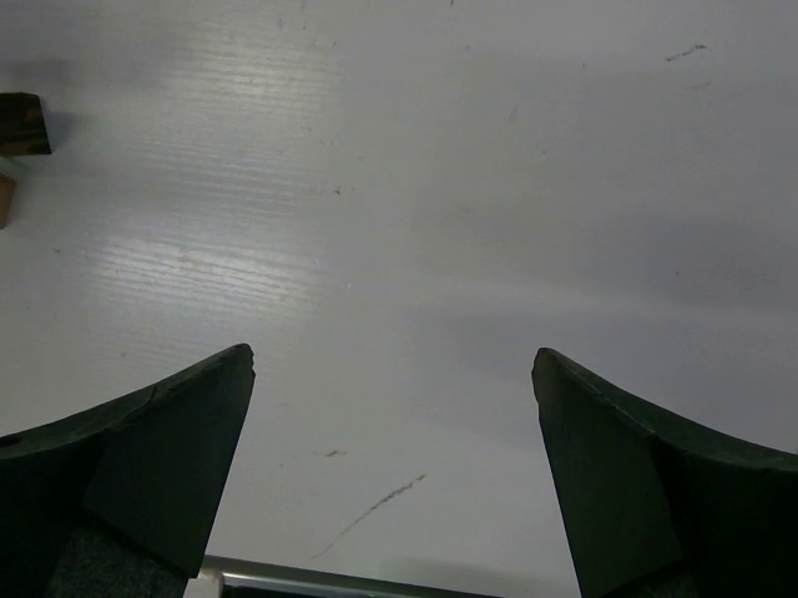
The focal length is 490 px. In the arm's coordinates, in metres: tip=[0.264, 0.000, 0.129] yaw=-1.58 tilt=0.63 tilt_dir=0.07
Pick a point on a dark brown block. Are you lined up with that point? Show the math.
Dark brown block: at (23, 133)
Spot straight below the gripper: (414, 275)
Gap right in the picture ≈ -0.192 m
Gap up in the picture ≈ 0.073 m
Picture right, in the arm's axes = (cos(yaw), sin(yaw)) = (cos(-1.58), sin(-1.58)) = (-0.009, -1.000)
Picture up, in the arm's axes = (-sin(yaw), cos(yaw)) = (1.000, -0.009)
Move = gap right × picture right + gap up × picture up = -0.192 × (-0.009, -1.000) + 0.073 × (1.000, -0.009) = (0.075, 0.191) m
New position = tip + move = (0.264, 0.000) + (0.075, 0.191) = (0.339, 0.191) m
Distance to move = √(0.075² + 0.191²) = 0.205 m
Lined up (within 0.02 m)? 0.205 ≥ 0.02, so no
